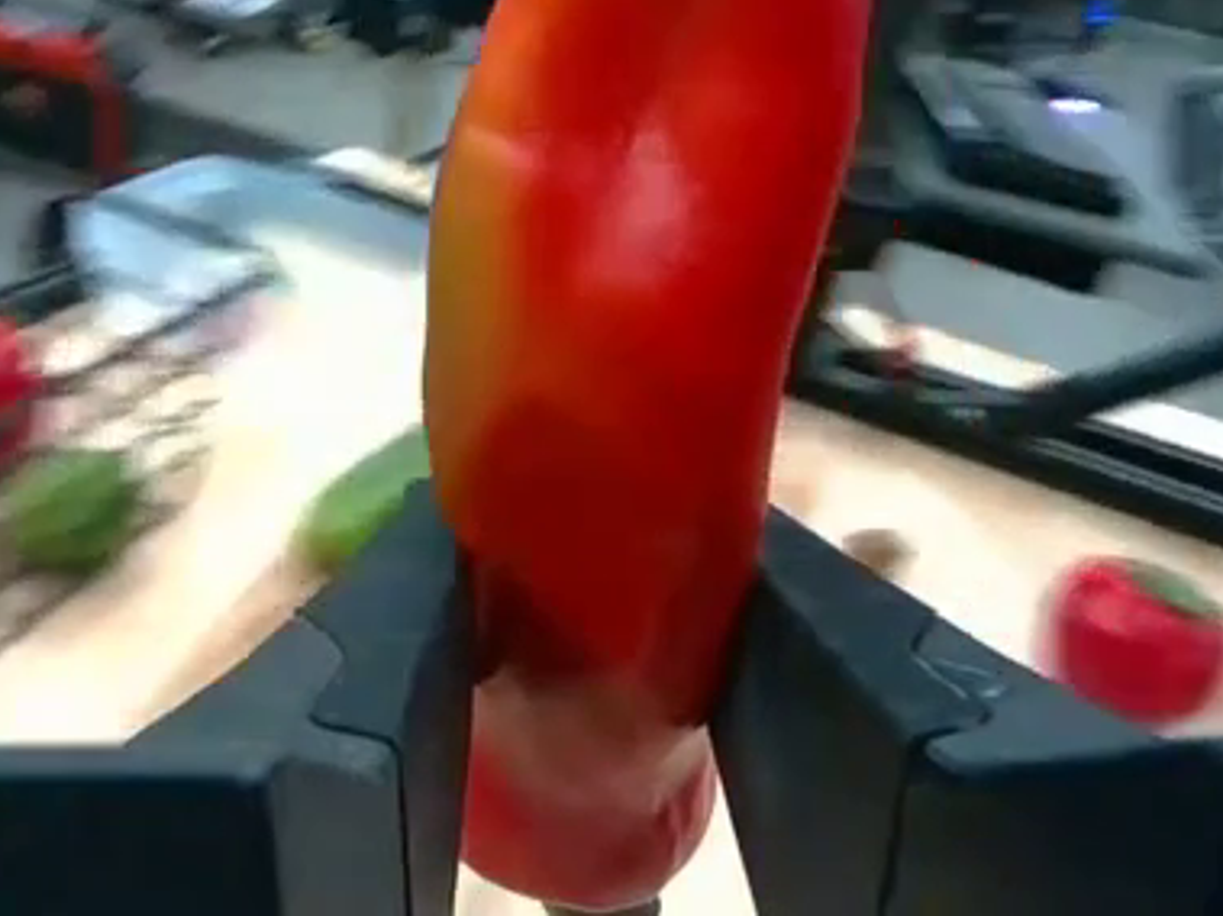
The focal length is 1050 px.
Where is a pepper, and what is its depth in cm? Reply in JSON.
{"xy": [650, 153], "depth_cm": 7.5}
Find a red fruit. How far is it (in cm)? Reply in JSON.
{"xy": [1143, 637], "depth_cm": 40.4}
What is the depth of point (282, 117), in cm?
352.6
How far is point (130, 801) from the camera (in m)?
0.035
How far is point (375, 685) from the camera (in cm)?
6.5
